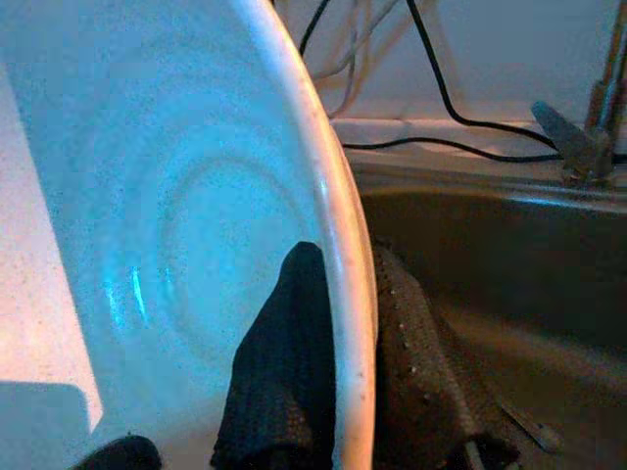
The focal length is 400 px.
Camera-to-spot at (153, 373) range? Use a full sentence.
The distance from the camera to the spot at (153, 373) is 13.6cm.
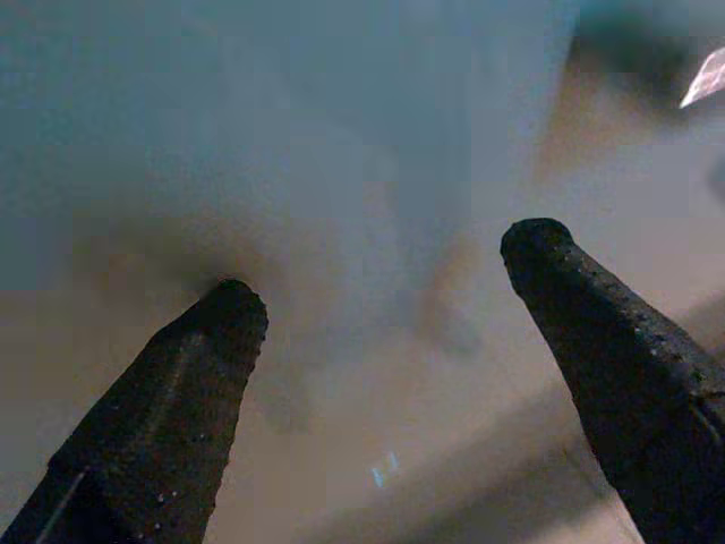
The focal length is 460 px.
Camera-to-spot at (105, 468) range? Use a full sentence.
The distance from the camera to the spot at (105, 468) is 5.5cm.
